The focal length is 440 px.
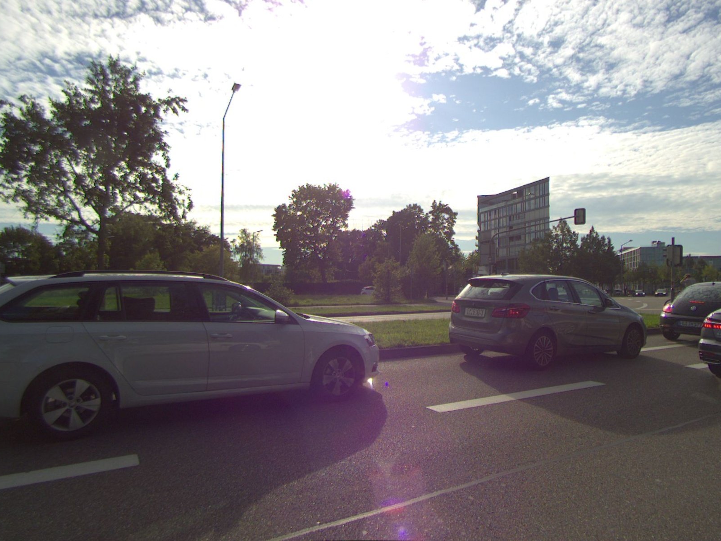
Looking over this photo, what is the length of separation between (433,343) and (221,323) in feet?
17.2

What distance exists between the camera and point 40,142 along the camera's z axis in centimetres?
1756

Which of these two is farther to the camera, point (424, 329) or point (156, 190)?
point (156, 190)

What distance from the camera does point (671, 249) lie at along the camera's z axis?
2066 centimetres

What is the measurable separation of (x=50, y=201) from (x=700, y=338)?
2456 cm

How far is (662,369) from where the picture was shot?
715 centimetres

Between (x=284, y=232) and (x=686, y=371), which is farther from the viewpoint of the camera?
(x=284, y=232)

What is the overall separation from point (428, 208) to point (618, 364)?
6949 centimetres

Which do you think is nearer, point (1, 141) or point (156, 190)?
point (1, 141)

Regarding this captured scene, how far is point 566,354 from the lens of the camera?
8.50 meters

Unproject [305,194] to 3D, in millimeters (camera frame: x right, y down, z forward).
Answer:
(-9696, -12861, 79069)

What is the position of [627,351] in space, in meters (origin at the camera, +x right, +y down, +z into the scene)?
(5.19, 1.52, 8.54)

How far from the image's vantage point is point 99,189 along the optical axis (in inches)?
836

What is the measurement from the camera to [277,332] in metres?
4.94

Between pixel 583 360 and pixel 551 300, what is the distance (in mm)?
1417

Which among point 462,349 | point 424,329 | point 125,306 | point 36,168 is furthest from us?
point 36,168

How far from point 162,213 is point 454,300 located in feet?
58.7

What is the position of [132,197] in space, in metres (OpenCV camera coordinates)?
(-10.29, -3.18, 20.22)

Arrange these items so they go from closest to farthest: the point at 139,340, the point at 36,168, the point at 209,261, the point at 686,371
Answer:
1. the point at 139,340
2. the point at 686,371
3. the point at 36,168
4. the point at 209,261

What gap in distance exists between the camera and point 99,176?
21.3 metres

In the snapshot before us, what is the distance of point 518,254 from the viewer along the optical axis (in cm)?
7321

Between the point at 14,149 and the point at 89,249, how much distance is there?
5310 millimetres

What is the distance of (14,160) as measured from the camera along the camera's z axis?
17.6 m
